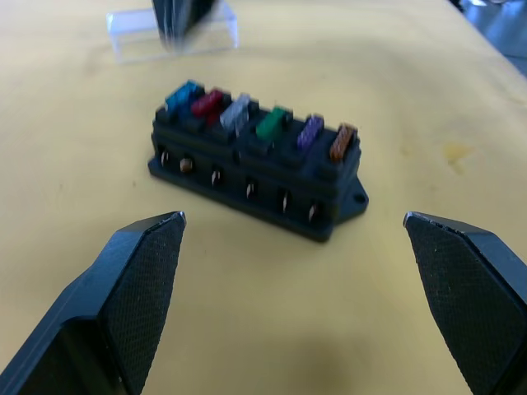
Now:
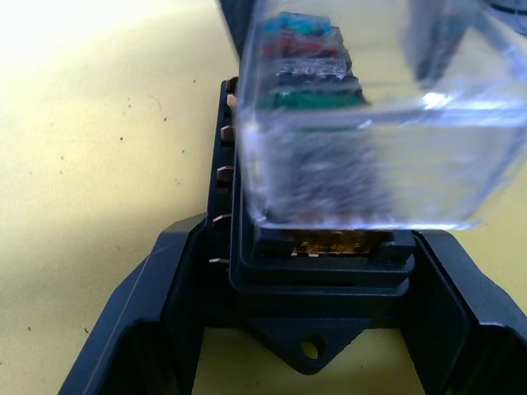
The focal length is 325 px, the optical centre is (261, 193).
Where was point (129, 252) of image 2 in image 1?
[233, 216]
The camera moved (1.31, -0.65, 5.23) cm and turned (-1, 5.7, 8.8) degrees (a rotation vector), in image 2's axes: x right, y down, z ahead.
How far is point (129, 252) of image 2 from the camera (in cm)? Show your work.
Same point in image 1: (233, 216)
Lens distortion: small
With the camera's turn undone = (233, 216) rotated by (1, -5.7, -8.8) degrees = (204, 217)
Shift in x = 204 - 129 = 75 px
Pixels from centre = 204 - 261 = -57 px
Depth = (focal length * move right - pixels from centre * move ahead) / shift = (325 * 1.31 - (-57) * 5.23) / 75 = (425.75 - (-298.11)) / 75 = 723.86 / 75 = 9.7 cm
